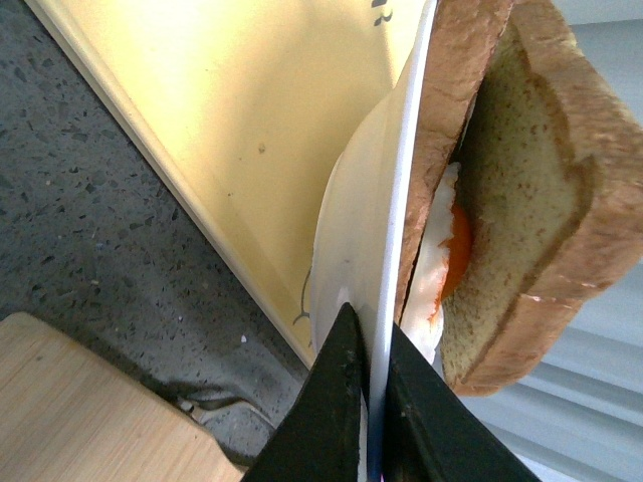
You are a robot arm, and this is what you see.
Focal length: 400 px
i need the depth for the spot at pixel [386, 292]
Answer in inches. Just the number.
2.9
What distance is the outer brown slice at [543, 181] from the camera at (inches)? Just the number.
3.6
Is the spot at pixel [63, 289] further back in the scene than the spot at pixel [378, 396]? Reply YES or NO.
YES.
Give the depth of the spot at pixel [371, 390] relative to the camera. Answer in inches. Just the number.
2.9
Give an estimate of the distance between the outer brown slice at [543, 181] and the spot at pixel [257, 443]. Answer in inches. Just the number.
6.5
